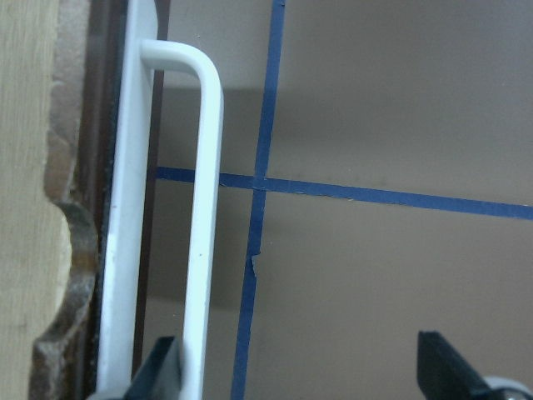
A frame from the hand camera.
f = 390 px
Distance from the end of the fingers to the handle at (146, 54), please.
0.128 metres

